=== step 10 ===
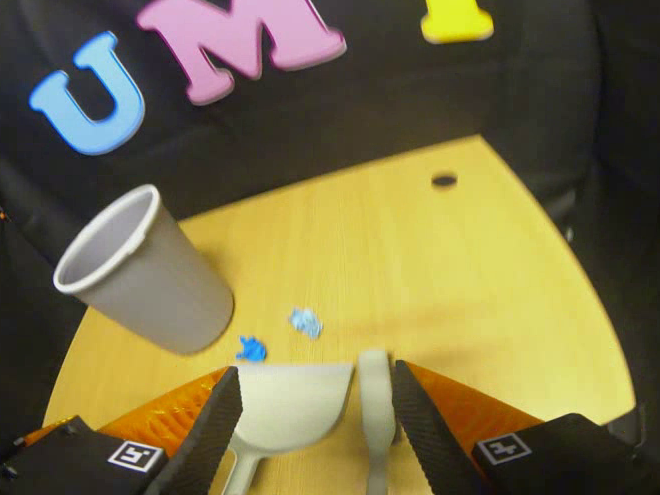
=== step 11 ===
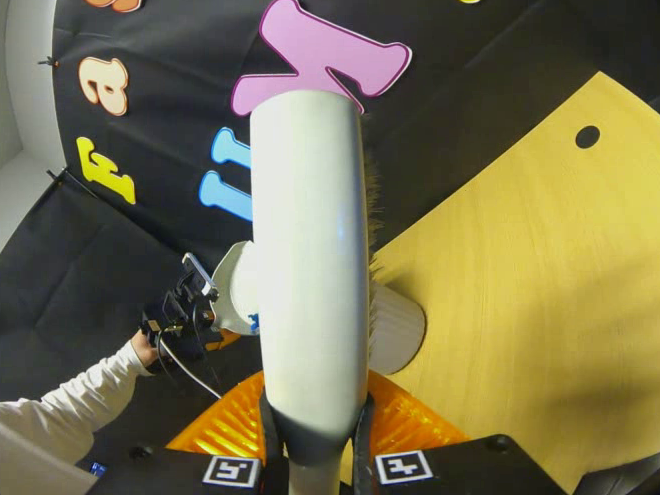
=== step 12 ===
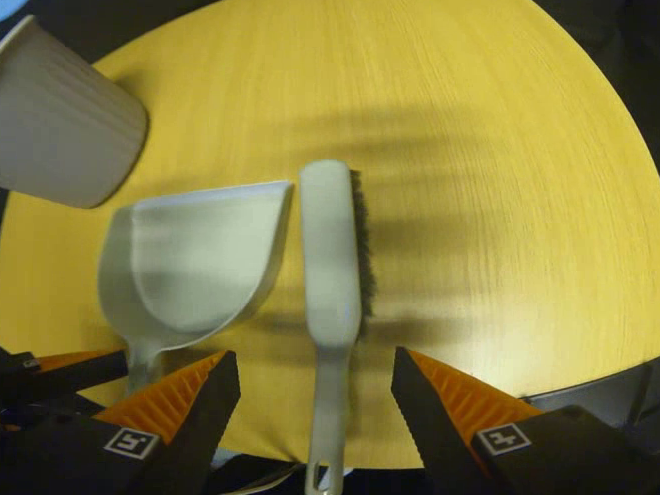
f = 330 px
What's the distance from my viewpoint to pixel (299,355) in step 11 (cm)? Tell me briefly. It's roughly 8.9 centimeters from the lens.
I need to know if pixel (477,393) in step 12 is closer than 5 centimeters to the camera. No
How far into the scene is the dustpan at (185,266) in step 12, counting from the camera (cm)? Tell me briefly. I'd estimate 24.8 centimeters.
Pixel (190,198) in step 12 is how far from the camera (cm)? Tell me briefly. 25.7 centimeters, roughly.
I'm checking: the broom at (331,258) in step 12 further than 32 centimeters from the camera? No
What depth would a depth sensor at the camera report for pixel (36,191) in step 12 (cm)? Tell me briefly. Estimated at 20.6 centimeters.
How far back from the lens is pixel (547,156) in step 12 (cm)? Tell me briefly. Estimated at 19.4 centimeters.
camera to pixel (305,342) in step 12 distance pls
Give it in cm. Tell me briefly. It's roughly 21.7 centimeters from the lens.
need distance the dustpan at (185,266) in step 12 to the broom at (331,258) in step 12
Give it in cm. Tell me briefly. My estimate is 13.4 centimeters.
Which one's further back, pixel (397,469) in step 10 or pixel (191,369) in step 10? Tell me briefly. Pixel (191,369) in step 10 is deeper.
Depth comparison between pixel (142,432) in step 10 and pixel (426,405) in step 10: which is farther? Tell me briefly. Probably pixel (426,405) in step 10.
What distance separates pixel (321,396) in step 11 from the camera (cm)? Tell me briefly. 9.0 centimeters, roughly.
